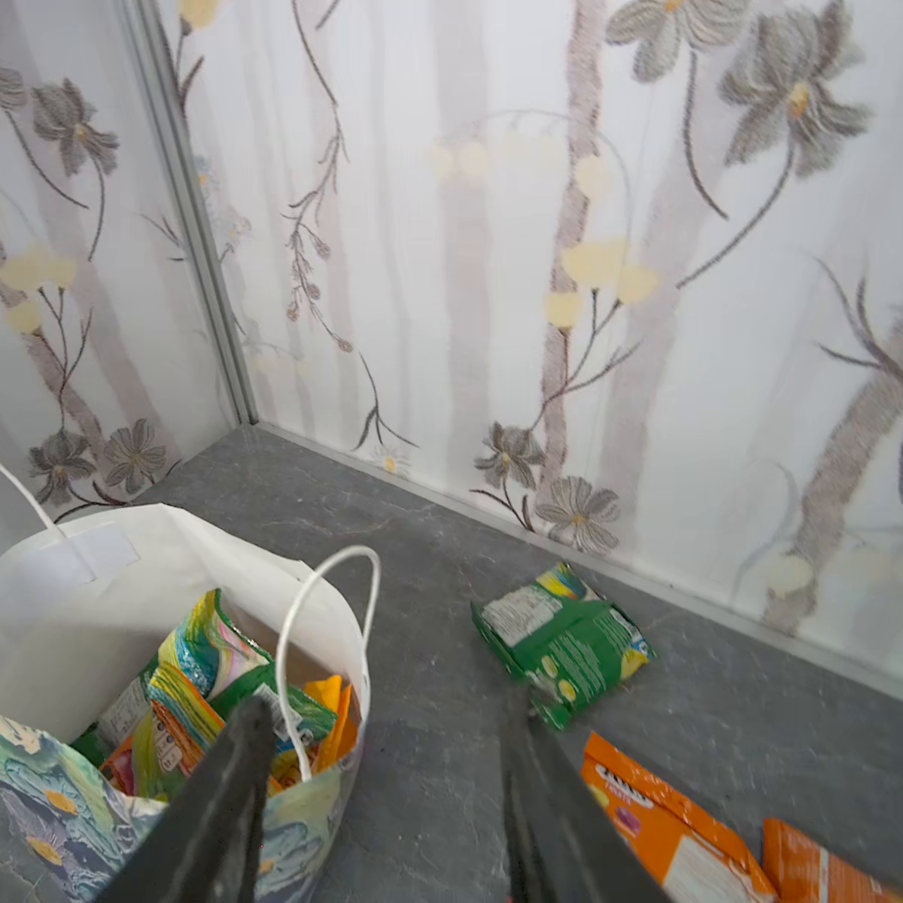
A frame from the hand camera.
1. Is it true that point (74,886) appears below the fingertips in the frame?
yes
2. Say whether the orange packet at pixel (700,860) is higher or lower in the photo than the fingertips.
lower
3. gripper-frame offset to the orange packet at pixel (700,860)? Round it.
right 23 centimeters, down 33 centimeters, forward 13 centimeters
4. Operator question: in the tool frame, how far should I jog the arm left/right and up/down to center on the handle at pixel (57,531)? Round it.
left 21 centimeters, down 12 centimeters
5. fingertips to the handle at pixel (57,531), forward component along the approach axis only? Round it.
22 centimeters
